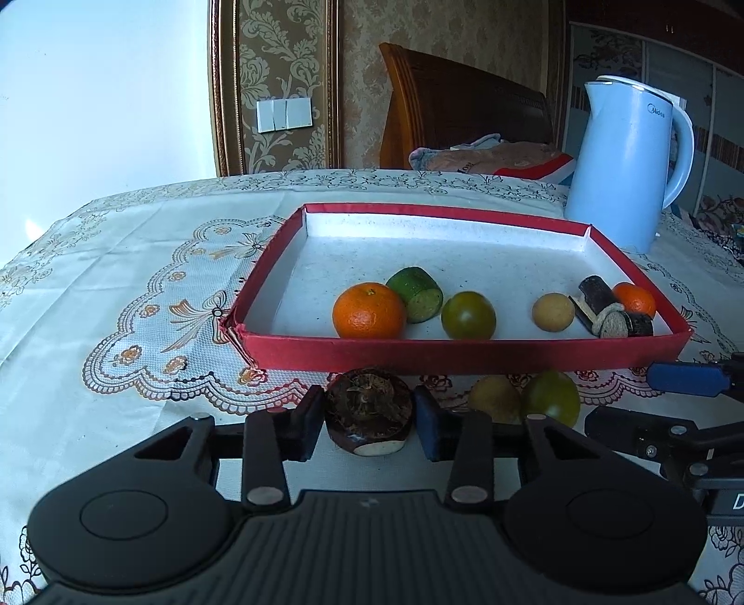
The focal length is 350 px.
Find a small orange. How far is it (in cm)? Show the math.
Location: (368, 312)
Edge pixels: (332, 310), (405, 310)
Size in the image = 405 - 332 = 73 px
Real size ~ 4.2 cm
Distance from the camera = focal length * real size / size in the image = 350 * 4.2 / 73 = 20.1 cm
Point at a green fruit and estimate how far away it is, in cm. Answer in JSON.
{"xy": [468, 316], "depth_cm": 20.1}
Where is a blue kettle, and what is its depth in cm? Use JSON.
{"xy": [621, 192], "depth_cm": 34.2}
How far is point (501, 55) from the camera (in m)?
1.522
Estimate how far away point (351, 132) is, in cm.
108.6
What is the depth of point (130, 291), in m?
0.264
